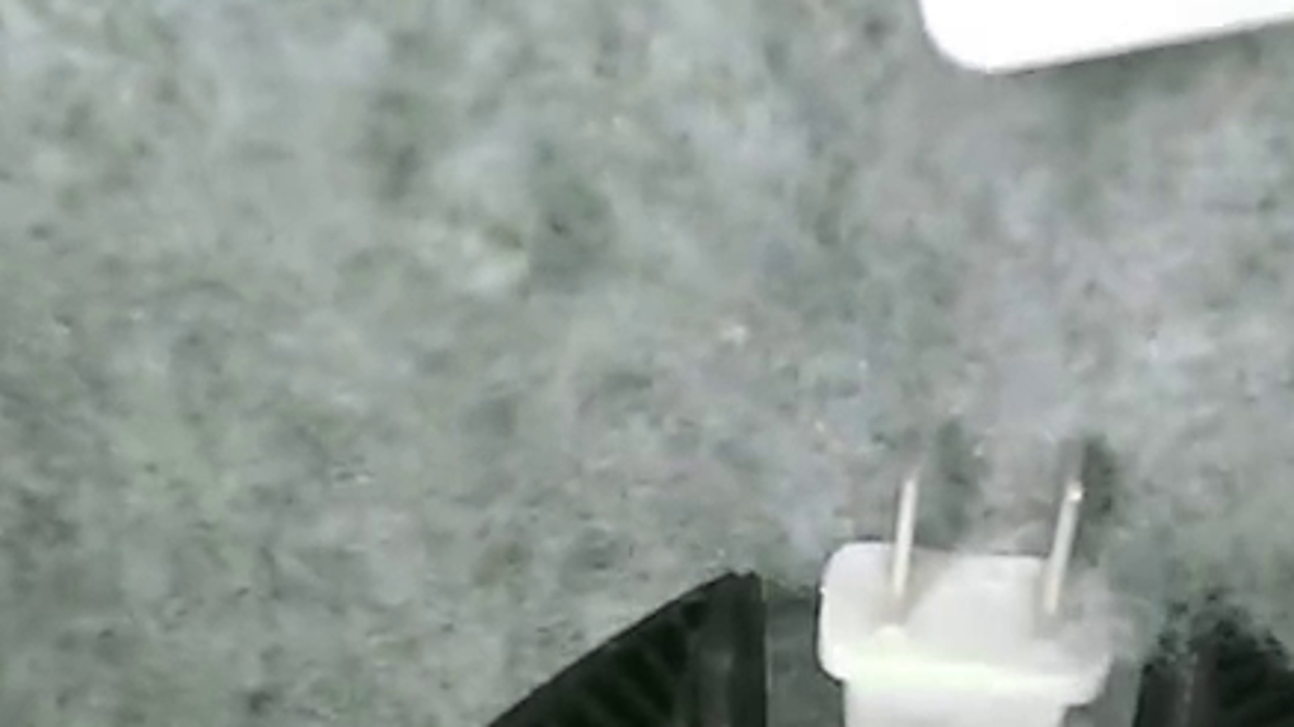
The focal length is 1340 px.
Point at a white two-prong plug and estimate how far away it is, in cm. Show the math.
Position in the image: (961, 636)
Opposite edges: (847, 712), (1108, 658)
Span in the image = √((1108 - 847)² + (712 - 658)²) = 267 px
Actual span ≈ 2.5 cm
Distance = focal length · actual span / span in the image = 1340 · 2.5 / 267 = 12.5 cm
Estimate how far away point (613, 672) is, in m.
0.115
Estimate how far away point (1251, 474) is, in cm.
13.3
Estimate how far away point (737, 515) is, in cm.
13.6
